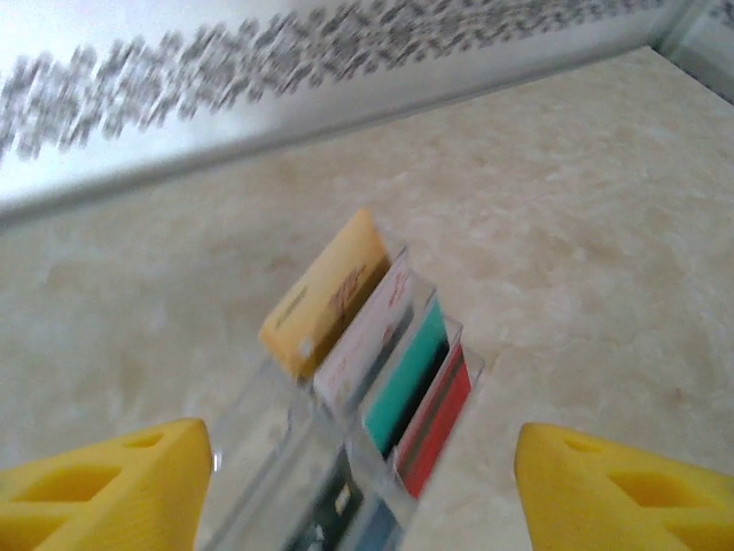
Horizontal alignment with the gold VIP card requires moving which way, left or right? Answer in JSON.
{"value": "left"}
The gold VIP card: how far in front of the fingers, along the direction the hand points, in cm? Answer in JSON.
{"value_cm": 12.1}
